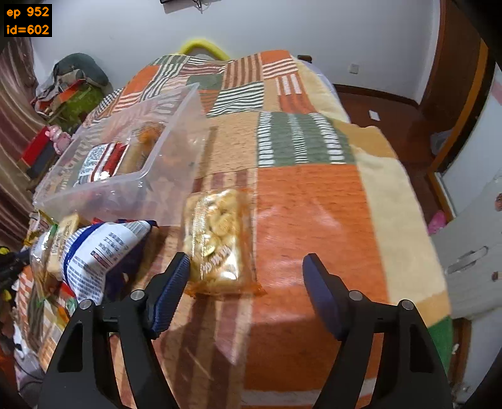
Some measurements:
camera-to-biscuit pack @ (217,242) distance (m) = 0.127
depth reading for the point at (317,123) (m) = 0.202
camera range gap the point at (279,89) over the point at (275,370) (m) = 0.308
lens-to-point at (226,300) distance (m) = 0.125
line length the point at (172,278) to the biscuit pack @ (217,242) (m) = 0.046
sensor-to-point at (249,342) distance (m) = 0.103
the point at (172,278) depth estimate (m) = 0.085
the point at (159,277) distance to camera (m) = 0.085
